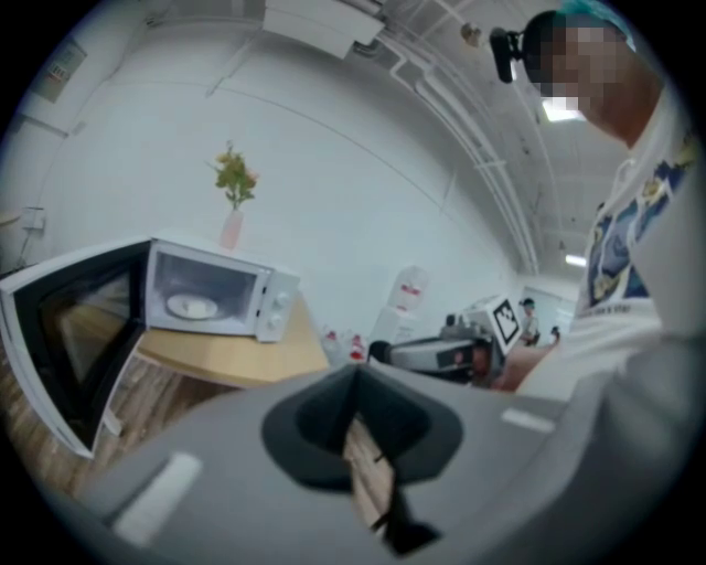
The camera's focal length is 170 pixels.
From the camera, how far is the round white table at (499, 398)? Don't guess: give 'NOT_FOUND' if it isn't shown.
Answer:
NOT_FOUND
Depth to the point at (280, 184), please.
Answer:
The image puts the point at (280, 184) at a depth of 1.06 m.
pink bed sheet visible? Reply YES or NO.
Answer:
NO
Point to a microwave. Don't guess: give 'NOT_FOUND' if it isn't shown.
Answer:
(215, 298)
